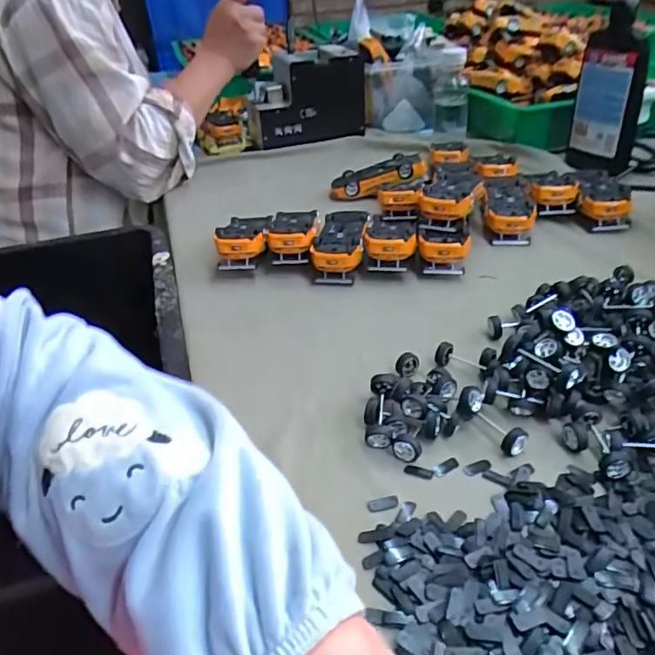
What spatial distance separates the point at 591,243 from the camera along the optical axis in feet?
2.068

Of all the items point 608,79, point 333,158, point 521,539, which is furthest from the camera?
point 333,158

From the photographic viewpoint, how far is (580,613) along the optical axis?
294mm

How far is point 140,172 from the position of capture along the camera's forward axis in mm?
765

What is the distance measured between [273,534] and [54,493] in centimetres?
8.9

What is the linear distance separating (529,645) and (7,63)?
808 millimetres

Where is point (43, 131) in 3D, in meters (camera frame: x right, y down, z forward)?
(-0.375, -0.258, 0.751)

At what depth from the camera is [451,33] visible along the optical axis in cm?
100.5

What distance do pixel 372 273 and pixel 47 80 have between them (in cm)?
45.8

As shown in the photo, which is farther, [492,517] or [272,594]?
[492,517]

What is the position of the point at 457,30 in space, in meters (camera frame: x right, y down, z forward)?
(0.225, -0.511, 0.982)

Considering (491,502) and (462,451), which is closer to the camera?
(491,502)

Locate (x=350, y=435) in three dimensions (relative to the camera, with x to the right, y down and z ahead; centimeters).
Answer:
(1.7, 7.9, 41.6)

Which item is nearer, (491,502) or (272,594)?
(272,594)

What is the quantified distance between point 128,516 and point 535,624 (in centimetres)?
21.5

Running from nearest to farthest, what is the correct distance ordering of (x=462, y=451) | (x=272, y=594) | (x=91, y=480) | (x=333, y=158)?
(x=272, y=594)
(x=91, y=480)
(x=462, y=451)
(x=333, y=158)

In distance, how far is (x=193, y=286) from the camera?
627 mm

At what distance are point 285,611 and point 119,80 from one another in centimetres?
68.5

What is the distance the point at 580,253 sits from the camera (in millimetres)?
610

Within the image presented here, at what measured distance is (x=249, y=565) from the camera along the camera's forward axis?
7.84 inches

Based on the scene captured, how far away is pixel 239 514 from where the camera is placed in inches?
8.26

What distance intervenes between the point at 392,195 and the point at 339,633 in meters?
0.512

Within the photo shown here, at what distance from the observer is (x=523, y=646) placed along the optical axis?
286 mm
